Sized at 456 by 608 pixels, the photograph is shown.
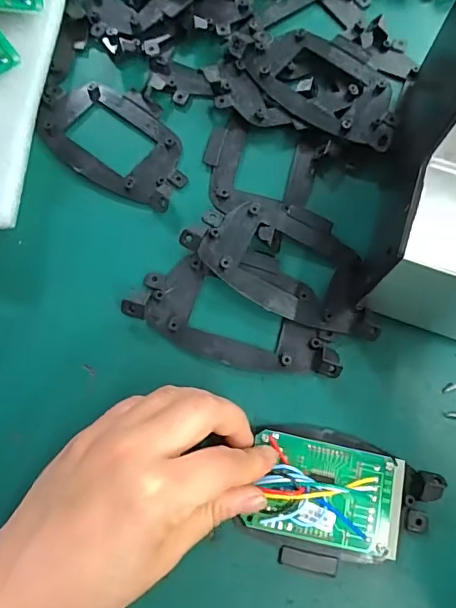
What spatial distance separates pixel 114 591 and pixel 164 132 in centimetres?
26.5

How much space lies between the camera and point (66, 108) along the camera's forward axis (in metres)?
0.323

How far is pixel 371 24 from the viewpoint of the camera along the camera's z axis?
1.159 feet

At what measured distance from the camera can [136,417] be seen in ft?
0.725

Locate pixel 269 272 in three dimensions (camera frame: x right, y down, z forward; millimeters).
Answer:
(25, -19, 291)

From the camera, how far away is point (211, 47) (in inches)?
13.64

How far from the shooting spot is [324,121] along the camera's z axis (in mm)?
318

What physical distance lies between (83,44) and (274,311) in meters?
0.237

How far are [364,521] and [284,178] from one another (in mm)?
210

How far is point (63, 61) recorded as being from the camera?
0.336 meters

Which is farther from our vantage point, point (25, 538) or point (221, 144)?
point (221, 144)

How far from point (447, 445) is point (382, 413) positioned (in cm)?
3.9

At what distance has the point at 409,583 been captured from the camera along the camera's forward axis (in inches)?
9.85

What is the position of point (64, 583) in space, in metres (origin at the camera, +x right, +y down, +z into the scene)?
(-0.066, 0.114, 0.196)

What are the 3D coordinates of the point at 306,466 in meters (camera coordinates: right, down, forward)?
(0.042, 0.087, 0.257)

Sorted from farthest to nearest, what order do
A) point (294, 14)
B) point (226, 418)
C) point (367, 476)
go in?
point (294, 14) → point (367, 476) → point (226, 418)

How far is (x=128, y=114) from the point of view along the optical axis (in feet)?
1.062

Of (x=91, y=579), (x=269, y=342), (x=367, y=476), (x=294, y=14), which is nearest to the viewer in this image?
(x=91, y=579)

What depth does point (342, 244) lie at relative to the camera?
0.983 feet

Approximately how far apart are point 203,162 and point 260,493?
207 millimetres

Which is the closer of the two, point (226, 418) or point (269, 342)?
point (226, 418)

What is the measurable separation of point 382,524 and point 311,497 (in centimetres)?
4.1
